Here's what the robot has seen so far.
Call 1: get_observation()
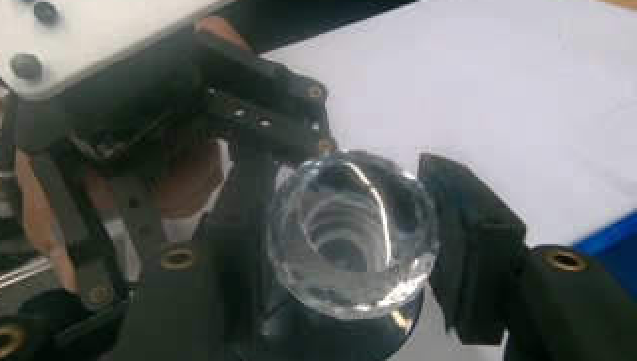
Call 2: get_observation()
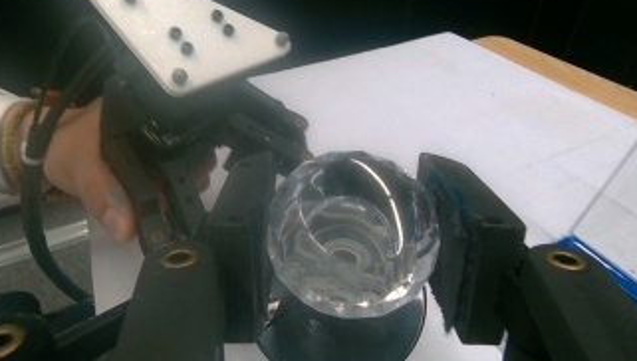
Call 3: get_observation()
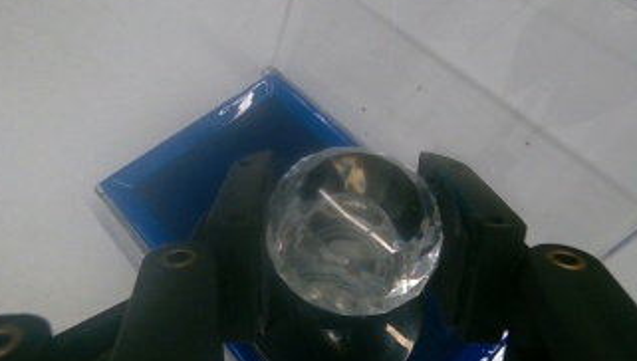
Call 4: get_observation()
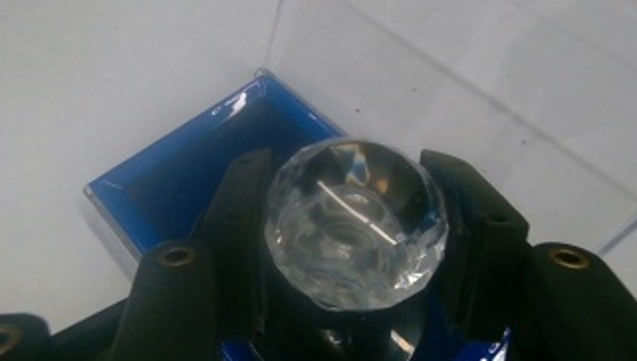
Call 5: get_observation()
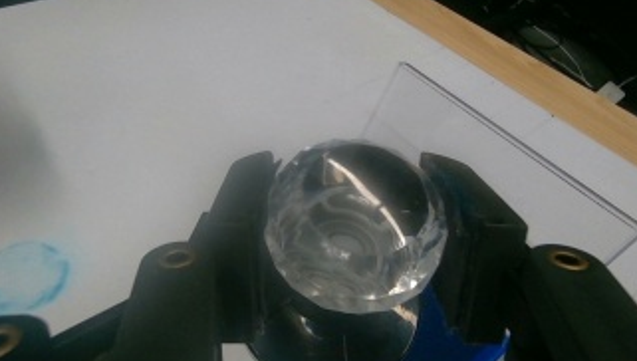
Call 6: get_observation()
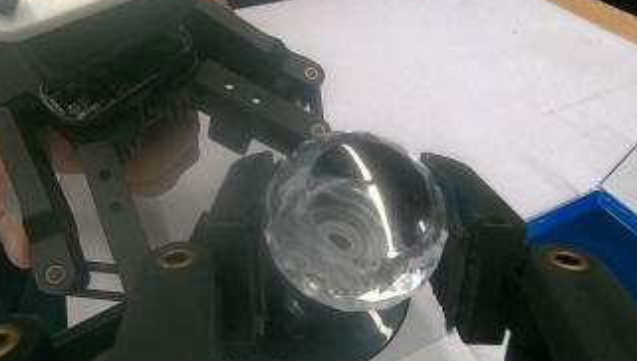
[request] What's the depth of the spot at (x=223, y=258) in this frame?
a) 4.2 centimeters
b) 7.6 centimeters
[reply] b
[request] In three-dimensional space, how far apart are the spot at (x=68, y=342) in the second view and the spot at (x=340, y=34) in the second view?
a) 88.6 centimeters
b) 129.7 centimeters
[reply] b
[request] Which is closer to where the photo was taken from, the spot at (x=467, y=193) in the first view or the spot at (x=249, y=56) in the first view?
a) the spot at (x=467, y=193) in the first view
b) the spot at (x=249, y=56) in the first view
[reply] a
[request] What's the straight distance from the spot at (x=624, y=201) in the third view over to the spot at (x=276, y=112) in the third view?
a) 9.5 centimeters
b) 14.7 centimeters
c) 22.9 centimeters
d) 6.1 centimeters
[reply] b
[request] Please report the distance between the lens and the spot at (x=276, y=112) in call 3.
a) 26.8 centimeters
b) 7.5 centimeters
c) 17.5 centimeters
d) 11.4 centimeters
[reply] c
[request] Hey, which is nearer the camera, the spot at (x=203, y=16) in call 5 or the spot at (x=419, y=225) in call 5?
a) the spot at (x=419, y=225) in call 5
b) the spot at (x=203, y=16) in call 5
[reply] a
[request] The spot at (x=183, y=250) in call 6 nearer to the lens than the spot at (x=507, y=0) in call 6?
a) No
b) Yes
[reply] b
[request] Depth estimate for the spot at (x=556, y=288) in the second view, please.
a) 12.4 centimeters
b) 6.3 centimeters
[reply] b
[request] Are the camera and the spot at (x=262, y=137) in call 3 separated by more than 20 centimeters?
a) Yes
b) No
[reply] b
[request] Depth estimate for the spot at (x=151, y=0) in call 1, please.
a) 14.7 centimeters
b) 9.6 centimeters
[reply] b
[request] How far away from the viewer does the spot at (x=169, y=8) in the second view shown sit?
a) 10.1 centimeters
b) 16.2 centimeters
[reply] b
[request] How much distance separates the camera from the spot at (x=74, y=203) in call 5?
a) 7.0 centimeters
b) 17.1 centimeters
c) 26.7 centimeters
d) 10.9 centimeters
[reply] c
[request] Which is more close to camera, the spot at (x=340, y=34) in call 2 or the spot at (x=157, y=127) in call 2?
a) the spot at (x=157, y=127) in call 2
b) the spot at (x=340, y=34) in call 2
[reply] a
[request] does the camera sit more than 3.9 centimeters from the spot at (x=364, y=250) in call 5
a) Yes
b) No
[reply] a
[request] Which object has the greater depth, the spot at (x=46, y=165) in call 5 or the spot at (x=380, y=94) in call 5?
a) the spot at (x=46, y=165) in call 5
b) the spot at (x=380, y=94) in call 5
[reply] b
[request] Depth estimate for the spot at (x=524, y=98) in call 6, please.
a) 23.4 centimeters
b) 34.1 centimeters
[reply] b
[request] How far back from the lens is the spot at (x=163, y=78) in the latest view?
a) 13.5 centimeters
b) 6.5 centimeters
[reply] a
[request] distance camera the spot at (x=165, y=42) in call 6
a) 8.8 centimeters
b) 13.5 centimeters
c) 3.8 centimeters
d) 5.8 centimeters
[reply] b
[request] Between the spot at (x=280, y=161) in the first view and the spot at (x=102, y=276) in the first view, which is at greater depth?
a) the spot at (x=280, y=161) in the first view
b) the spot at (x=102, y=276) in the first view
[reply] a
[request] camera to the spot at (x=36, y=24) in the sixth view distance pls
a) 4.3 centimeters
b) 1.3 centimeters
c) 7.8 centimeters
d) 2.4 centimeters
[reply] c
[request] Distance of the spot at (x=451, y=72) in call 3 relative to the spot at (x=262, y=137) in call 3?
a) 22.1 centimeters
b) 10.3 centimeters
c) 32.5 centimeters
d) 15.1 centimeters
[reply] b
